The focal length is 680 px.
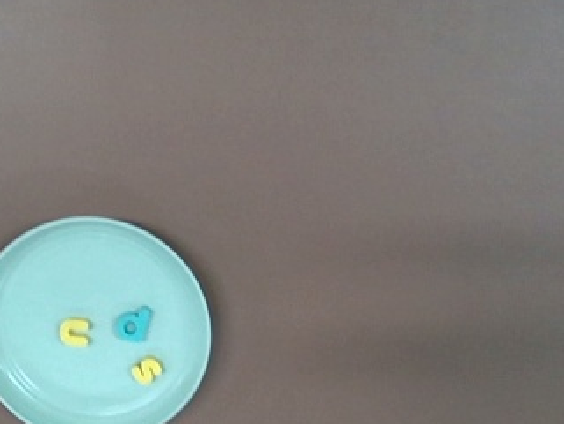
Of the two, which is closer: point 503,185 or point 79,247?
point 79,247

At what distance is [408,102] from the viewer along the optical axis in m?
0.563

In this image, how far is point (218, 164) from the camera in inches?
21.78

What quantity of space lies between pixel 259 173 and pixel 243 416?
8.42 inches

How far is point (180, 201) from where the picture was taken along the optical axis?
0.554 meters

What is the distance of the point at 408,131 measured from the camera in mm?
567

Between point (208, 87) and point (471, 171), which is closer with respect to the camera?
point (208, 87)

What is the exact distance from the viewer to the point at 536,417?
622 mm

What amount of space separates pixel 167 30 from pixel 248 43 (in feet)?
0.208

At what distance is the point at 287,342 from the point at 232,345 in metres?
0.047

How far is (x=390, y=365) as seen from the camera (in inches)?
23.56

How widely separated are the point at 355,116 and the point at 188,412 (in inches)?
11.35

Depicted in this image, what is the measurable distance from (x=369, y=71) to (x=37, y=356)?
361 mm

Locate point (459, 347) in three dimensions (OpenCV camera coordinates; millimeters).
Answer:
(151, 117, 603)

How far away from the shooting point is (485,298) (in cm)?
59.8

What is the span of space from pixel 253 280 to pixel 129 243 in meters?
0.109

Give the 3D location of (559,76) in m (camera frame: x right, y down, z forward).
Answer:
(0.214, -0.104, 0.573)

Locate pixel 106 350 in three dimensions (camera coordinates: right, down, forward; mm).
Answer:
(-150, 119, 562)

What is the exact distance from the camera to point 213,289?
1.867 feet

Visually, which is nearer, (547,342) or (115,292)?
(115,292)

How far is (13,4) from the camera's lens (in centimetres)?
51.5
